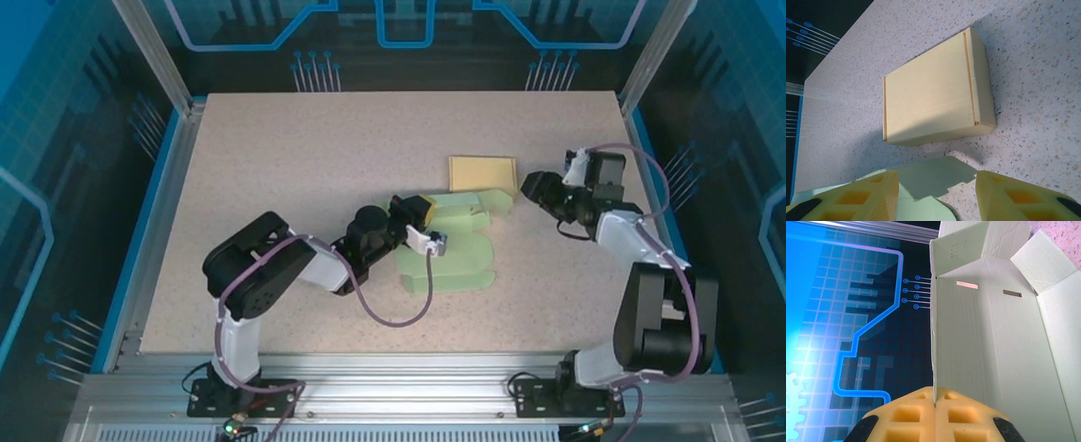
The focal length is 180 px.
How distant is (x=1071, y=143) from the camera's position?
0.15m

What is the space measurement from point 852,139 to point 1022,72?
367 millimetres

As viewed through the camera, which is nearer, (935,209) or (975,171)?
(975,171)

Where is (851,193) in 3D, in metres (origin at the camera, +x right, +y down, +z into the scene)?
(-0.033, 0.032, 0.071)

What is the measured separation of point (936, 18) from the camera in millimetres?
277

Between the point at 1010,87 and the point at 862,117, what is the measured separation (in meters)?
0.31

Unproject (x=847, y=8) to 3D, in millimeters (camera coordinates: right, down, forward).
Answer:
(-218, -261, 447)

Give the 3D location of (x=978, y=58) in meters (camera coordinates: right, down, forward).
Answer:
(0.046, -0.056, 0.186)

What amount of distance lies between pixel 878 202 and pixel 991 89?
173 millimetres

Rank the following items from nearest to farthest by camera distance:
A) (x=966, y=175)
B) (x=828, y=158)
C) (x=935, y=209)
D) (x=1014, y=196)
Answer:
(x=1014, y=196) < (x=966, y=175) < (x=935, y=209) < (x=828, y=158)

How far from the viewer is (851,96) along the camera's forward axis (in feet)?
1.44

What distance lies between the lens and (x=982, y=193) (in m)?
0.08

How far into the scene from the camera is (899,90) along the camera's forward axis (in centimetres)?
24.8

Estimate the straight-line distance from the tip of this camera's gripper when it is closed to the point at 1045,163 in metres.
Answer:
0.12

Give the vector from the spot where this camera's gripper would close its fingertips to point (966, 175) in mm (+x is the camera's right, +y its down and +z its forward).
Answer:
(33, 35, 104)

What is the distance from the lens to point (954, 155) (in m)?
0.22

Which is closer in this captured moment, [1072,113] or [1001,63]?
[1072,113]

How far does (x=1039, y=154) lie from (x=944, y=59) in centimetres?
13.4

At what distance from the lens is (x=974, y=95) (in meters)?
0.17

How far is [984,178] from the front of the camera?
7.8cm

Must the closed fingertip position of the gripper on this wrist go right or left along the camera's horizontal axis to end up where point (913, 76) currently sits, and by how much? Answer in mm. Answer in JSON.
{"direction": "left", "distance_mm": 29}

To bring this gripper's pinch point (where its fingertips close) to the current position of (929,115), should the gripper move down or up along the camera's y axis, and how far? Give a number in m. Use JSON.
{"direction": "up", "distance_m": 0.031}

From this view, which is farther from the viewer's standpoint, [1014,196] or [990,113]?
[990,113]

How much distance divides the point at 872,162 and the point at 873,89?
146 millimetres

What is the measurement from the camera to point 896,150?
29.8cm

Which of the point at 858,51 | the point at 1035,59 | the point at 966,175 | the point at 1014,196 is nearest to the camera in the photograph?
the point at 1014,196

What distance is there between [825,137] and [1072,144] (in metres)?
0.57
